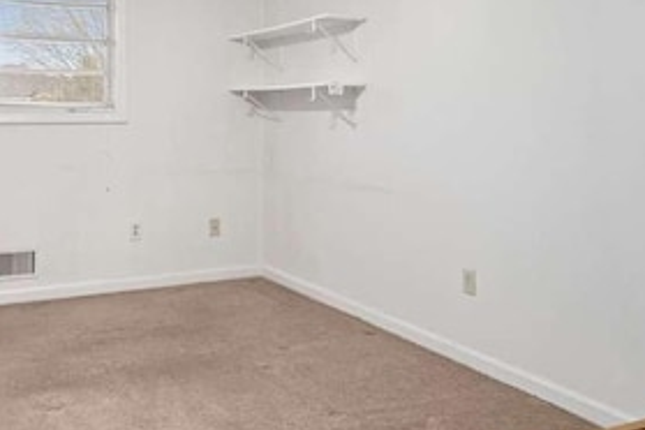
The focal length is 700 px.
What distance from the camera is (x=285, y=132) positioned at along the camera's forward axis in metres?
4.65

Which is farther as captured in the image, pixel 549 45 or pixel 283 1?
pixel 283 1

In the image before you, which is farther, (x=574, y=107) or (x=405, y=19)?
(x=405, y=19)

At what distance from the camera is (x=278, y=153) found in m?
4.74

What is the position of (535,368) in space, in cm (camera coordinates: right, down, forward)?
(85, 61, 311)

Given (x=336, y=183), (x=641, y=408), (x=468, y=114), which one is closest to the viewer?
(x=641, y=408)

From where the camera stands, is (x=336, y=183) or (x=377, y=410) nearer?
(x=377, y=410)

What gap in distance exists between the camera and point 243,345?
11.6 feet

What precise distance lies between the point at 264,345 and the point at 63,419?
1.15m

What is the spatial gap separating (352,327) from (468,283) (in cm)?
80

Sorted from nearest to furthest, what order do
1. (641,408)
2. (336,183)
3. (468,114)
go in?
(641,408) < (468,114) < (336,183)

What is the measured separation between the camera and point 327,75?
4194mm

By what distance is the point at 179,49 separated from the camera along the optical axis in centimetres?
449

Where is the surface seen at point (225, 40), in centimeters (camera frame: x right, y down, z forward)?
(-68, -121, 466)

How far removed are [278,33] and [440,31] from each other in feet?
4.34

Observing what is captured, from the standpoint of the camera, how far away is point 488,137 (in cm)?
319

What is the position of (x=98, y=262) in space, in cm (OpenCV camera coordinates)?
(-144, 30, 436)

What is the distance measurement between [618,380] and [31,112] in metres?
3.34

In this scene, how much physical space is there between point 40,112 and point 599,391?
3.27m

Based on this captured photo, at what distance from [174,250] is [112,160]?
746 mm

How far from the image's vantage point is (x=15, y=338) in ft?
11.4

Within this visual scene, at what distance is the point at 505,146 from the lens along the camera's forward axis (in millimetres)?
3113

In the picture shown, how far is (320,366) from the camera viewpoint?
10.9 feet
